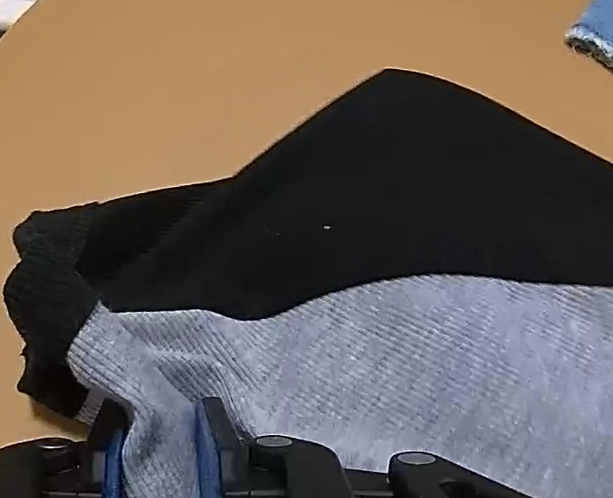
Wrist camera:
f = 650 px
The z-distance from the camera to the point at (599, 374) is 15.5 centimetres.
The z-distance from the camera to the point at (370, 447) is 15.0 centimetres.
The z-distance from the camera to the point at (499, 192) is 19.9 centimetres.
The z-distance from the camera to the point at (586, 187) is 20.2 centimetres.
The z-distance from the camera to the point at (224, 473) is 10.4 centimetres.
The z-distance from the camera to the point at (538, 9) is 26.3 centimetres.
